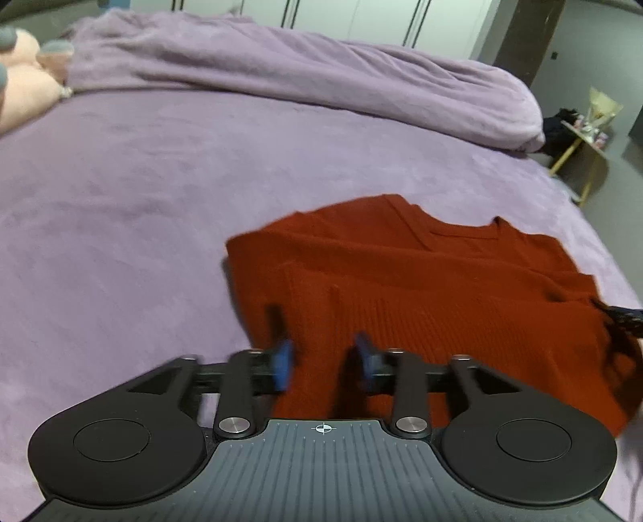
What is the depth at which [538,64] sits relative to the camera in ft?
6.45

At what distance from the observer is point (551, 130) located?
5.459ft

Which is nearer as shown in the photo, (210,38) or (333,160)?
(333,160)

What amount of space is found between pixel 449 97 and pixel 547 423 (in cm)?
80.9

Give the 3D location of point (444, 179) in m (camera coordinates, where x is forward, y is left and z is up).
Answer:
(0.445, -0.198, 0.140)

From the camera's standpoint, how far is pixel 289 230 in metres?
0.24

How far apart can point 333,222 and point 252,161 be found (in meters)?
0.16

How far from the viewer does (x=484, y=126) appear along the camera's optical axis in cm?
62.1

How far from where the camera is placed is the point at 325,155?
400mm

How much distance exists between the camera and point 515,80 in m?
0.72

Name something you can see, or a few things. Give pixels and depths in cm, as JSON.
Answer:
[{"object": "red knit sweater", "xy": [422, 289], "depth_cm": 23.1}, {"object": "purple bedspread", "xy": [140, 208], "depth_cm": 25.2}]

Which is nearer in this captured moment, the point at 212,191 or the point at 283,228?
the point at 283,228

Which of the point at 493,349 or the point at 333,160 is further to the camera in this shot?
the point at 333,160

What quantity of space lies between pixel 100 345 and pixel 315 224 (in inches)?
7.68

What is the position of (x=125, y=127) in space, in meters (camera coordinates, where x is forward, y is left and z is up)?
(0.361, 0.309, 0.219)

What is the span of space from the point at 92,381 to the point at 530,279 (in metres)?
0.41

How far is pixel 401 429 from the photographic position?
0.06 metres

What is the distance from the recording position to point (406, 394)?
0.08 metres
